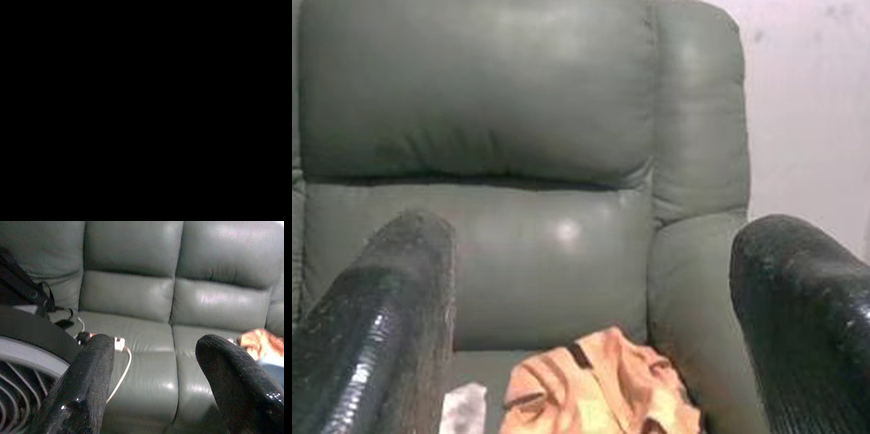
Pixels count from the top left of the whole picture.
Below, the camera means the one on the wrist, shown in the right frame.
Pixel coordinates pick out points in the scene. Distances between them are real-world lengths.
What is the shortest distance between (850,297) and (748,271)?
2.5 centimetres

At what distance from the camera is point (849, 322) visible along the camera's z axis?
70 millimetres

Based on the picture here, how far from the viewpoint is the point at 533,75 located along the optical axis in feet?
3.162

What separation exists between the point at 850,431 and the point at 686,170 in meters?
0.996

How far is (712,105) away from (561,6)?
280 mm

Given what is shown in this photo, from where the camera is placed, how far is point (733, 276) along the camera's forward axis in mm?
108

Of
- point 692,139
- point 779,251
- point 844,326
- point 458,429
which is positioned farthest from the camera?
point 692,139

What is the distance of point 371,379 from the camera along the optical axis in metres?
0.062

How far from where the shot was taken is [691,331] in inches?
34.92

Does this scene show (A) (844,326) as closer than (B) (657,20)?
Yes

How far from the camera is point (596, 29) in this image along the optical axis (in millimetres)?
997

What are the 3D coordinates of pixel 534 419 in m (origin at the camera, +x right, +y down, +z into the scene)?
(-0.056, 0.243, 0.827)

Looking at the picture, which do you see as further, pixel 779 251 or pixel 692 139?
pixel 692 139

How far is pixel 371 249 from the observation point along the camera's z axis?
0.082m

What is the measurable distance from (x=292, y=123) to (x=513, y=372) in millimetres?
484

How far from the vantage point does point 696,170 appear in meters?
1.053

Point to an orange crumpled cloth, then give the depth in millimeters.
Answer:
(598, 417), 821 millimeters

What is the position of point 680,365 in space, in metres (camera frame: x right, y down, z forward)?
(0.126, 0.190, 0.893)
